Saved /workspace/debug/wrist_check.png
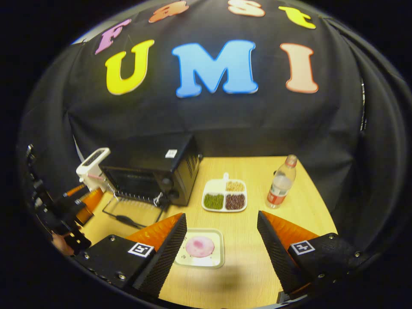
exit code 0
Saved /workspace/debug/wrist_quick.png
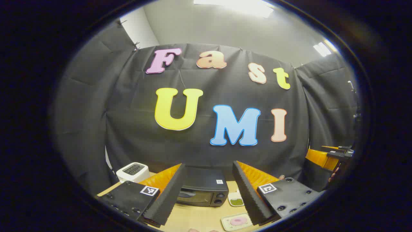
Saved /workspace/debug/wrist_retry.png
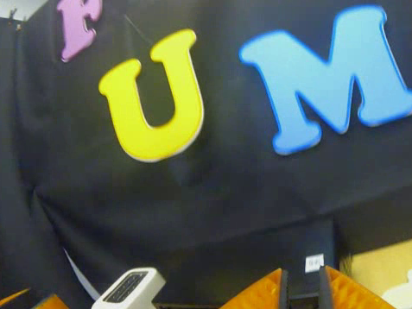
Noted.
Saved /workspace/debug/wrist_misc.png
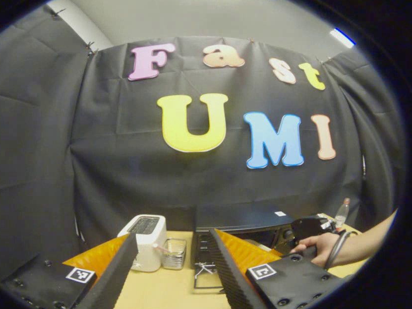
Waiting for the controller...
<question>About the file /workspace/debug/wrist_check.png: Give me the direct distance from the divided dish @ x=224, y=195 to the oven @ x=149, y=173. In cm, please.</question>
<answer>26.8</answer>
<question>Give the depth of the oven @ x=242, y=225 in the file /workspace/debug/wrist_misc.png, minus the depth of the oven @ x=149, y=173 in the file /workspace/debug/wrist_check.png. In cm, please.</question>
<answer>7.5</answer>
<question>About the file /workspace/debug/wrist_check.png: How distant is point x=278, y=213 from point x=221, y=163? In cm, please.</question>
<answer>38.4</answer>
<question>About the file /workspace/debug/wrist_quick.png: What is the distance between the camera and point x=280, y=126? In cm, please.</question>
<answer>69.7</answer>
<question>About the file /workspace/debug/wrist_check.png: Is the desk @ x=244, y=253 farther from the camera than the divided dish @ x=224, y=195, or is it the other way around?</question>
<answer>divided dish</answer>
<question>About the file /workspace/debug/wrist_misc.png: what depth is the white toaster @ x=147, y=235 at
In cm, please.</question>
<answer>40.9</answer>
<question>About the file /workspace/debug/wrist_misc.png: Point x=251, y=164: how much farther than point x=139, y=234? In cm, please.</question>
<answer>35.9</answer>
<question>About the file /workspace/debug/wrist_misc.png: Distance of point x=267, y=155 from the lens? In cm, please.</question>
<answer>77.3</answer>
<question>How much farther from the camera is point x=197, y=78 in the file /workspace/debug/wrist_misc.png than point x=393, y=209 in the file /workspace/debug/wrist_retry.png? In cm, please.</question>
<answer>25.8</answer>
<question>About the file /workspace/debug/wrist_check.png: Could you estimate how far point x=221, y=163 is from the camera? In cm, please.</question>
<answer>67.0</answer>
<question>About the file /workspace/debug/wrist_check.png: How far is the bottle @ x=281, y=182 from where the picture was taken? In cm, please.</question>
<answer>32.5</answer>
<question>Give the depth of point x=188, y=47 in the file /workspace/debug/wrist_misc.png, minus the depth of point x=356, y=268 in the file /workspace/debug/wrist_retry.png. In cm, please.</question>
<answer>24.4</answer>
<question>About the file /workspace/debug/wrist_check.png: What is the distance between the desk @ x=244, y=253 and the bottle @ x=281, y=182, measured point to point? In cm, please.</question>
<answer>25.2</answer>
